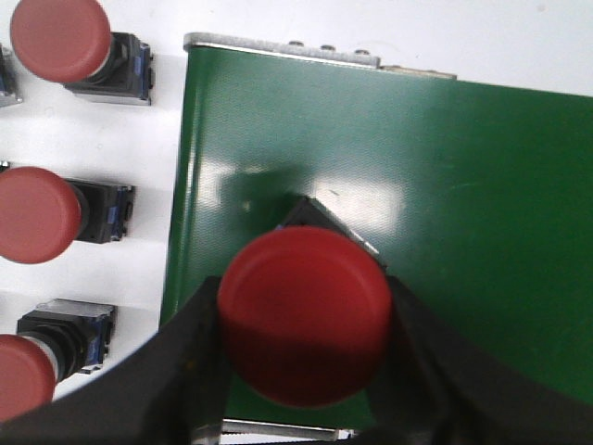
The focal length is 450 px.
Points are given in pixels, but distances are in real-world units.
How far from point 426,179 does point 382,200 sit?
0.067ft

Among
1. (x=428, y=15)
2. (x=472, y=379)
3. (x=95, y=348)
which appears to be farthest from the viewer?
(x=428, y=15)

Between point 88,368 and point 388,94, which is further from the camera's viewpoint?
point 88,368

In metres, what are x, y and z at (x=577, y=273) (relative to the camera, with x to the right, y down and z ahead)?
(0.116, 0.030, 0.190)

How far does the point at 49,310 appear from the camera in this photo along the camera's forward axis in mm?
230

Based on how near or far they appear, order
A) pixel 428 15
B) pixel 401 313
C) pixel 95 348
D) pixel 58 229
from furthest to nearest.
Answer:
pixel 428 15, pixel 95 348, pixel 58 229, pixel 401 313

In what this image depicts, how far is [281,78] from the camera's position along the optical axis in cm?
18.4

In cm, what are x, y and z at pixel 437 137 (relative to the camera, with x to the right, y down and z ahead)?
(5.8, -2.6, 18.7)

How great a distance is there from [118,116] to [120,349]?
0.418 feet

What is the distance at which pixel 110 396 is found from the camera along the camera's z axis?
0.065 meters

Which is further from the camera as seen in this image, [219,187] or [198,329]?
[219,187]

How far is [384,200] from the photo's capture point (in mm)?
187

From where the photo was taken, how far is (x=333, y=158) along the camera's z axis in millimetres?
186

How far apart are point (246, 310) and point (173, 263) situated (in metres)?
0.093

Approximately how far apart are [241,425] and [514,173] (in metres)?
0.152

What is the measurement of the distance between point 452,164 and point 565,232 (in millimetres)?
55

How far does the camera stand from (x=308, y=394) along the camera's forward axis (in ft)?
0.333

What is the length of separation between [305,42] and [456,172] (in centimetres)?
11.8

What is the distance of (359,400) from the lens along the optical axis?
0.616 ft

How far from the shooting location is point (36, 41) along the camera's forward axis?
0.576 ft

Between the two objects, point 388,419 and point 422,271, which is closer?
point 388,419

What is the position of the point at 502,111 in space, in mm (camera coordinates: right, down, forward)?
(84, -37, 188)

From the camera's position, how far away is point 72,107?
248mm
